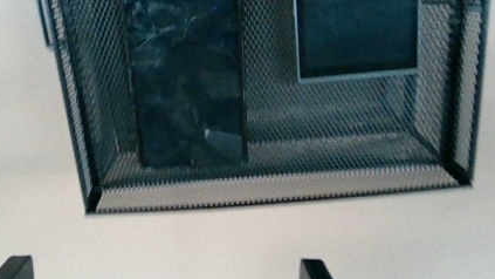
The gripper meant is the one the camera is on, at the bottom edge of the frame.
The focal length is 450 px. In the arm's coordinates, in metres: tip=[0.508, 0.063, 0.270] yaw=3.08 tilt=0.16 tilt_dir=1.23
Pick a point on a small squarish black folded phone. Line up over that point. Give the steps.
Small squarish black folded phone: pixel (357, 5)
Going straight down, the gripper lands at: (190, 143)
Offset right in the picture ≈ 0.097 m
Offset up in the picture ≈ 0.085 m
Picture right, in the arm's axes = (cos(yaw), sin(yaw)) = (cos(3.08), sin(3.08)) = (-0.998, 0.062)
Picture up, in the arm's axes = (-sin(yaw), cos(yaw)) = (-0.062, -0.998)
Move = offset right × picture right + offset up × picture up = 0.097 × (-0.998, 0.062) + 0.085 × (-0.062, -0.998) = (-0.102, -0.079) m
New position = tip + move = (0.508, 0.063) + (-0.102, -0.079) = (0.406, -0.016) m
Length of the move = √((-0.102)² + (-0.079)²) = 0.129 m
Lined up to begin with (within 0.02 m)? 0.129 ≥ 0.02, so no
